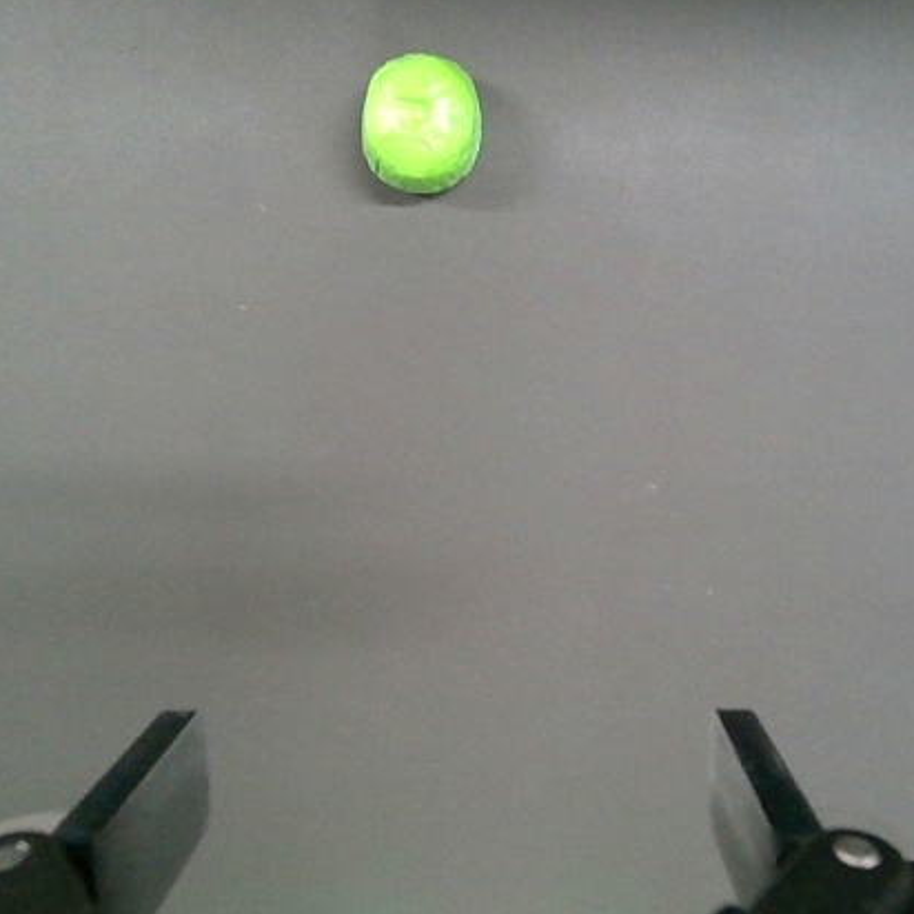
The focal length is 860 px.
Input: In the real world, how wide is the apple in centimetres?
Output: 6.8 cm.
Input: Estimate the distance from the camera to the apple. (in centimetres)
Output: 46.0 cm.
